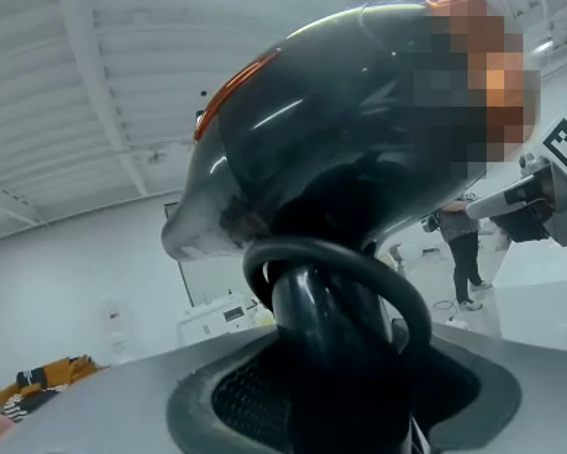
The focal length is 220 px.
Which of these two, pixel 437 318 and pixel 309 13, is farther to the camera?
pixel 437 318

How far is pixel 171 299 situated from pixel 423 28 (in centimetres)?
411.1

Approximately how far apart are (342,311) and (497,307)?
176.5 cm

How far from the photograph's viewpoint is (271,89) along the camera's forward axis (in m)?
0.07

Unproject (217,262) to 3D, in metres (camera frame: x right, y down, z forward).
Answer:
(-1.170, 0.610, 3.963)

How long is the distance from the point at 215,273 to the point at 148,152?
232.1 cm

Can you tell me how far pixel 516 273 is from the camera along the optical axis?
0.95 meters

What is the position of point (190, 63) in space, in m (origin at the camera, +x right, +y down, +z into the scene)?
(-0.830, -1.294, 1.563)

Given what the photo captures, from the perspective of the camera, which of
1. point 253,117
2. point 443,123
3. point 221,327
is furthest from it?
point 221,327

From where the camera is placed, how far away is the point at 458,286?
187.6cm

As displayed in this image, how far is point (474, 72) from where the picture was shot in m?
0.05

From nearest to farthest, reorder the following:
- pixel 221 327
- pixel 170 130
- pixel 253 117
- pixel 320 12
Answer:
pixel 253 117, pixel 320 12, pixel 170 130, pixel 221 327

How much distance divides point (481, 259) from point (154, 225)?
17.857 ft

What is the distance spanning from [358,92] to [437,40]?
0.04 metres

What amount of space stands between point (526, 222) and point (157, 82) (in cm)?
239.5

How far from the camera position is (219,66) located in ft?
5.53

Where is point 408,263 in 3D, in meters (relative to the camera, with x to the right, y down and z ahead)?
(2.776, 0.880, 4.429)

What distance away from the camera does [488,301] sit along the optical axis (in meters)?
1.62

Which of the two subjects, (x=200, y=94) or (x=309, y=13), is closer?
(x=309, y=13)

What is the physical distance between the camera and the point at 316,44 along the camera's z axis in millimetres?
62

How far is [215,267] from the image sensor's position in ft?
12.89

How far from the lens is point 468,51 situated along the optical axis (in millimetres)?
44

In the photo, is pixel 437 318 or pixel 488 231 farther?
pixel 488 231
